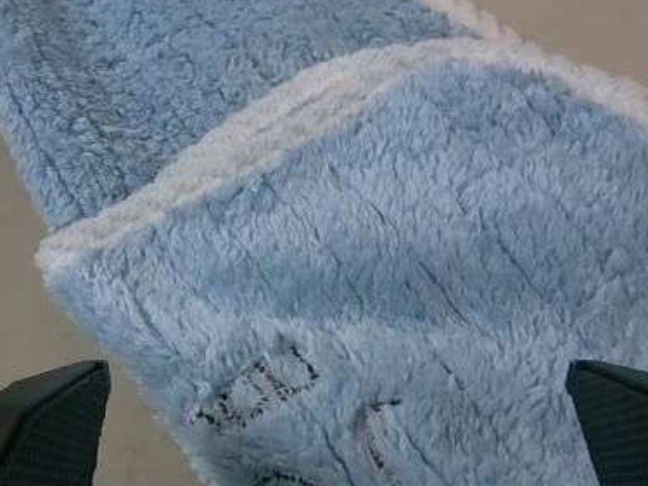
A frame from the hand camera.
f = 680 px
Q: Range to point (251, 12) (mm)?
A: 179mm
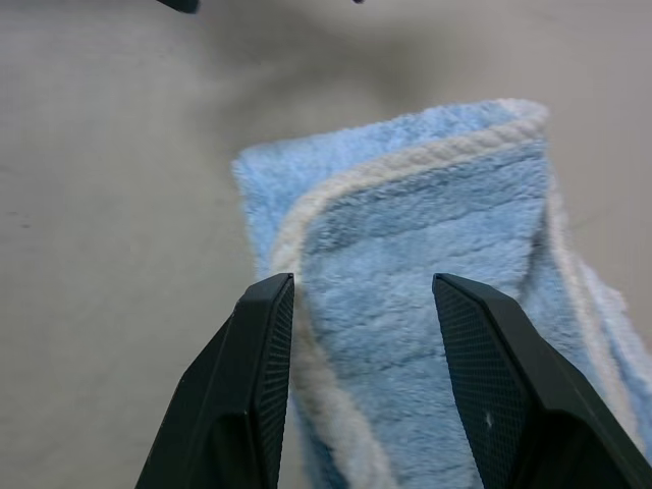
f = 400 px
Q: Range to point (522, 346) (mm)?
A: 67mm
